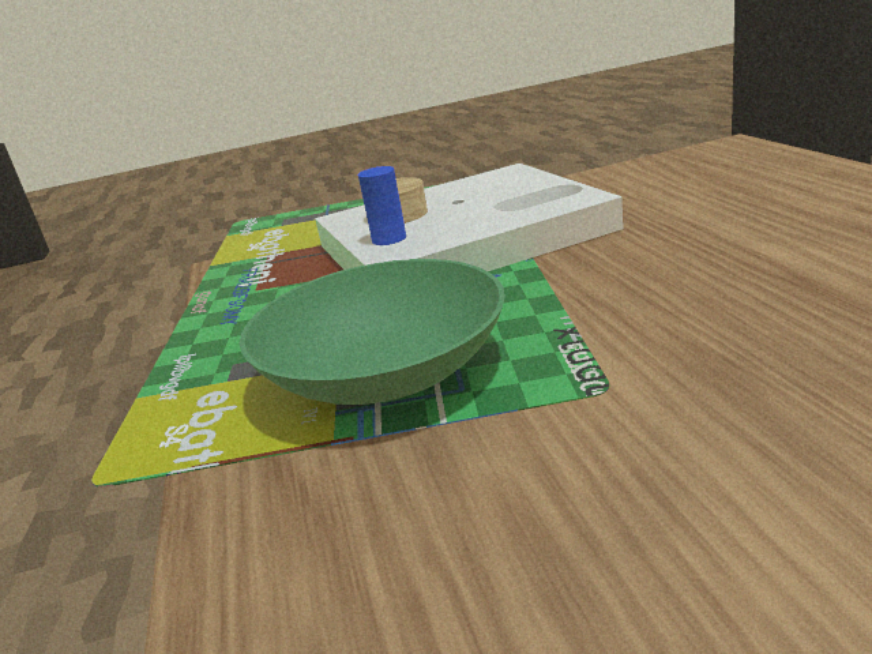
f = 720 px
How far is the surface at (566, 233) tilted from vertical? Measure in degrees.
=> 0
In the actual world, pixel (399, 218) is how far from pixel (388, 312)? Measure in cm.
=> 10
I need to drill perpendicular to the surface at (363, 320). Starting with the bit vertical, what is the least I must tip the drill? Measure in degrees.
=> 37
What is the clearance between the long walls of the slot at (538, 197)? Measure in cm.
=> 3
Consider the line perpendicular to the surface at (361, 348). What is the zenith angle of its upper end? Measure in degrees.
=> 1
